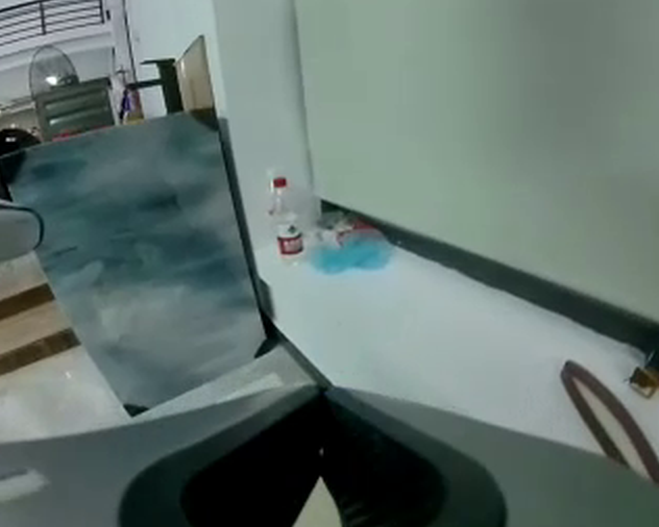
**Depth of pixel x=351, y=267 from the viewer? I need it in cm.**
The camera sees pixel x=351, y=267 at a depth of 76.2 cm.

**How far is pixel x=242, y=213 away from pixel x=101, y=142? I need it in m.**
The direct distance between pixel x=242, y=213 and pixel x=101, y=142 works out to 0.397 m.

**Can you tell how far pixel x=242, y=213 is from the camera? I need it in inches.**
From where the picture was taken, pixel x=242, y=213 is about 33.0 in away.

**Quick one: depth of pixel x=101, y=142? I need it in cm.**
The distance from the camera to pixel x=101, y=142 is 56.2 cm.

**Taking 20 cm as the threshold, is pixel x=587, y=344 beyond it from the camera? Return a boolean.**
True

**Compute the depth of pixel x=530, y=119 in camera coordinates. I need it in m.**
From the lens, pixel x=530, y=119 is about 0.372 m away.

